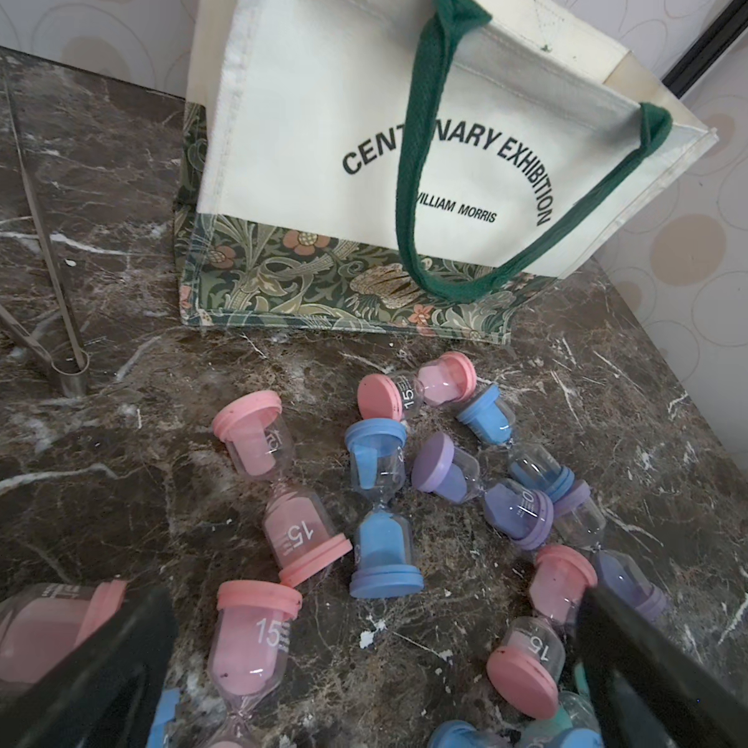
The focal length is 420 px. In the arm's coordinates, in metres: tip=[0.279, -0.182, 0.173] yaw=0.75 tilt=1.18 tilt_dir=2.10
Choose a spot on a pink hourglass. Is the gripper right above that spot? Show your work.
Pink hourglass: pixel (256, 640)
Where the gripper would land: (241, 662)
Offset right in the image ≈ 0.004 m
Offset up in the image ≈ 0.009 m
Image right, in the arm's axes = (cos(yaw), sin(yaw)) = (cos(0.75), sin(0.75)) = (0.732, 0.682)
Image up, in the arm's axes = (-sin(yaw), cos(yaw)) = (-0.682, 0.732)
Move = offset right × image right + offset up × image up = 0.004 × (0.732, 0.682) + 0.009 × (-0.682, 0.732) = (-0.003, 0.009) m
Target = tip + move = (0.279, -0.182) + (-0.003, 0.009) = (0.276, -0.173) m
Length of the move = √((-0.003)² + 0.009²) = 0.009 m
Lined up (within 0.02 m)? 0.009 < 0.02, so yes
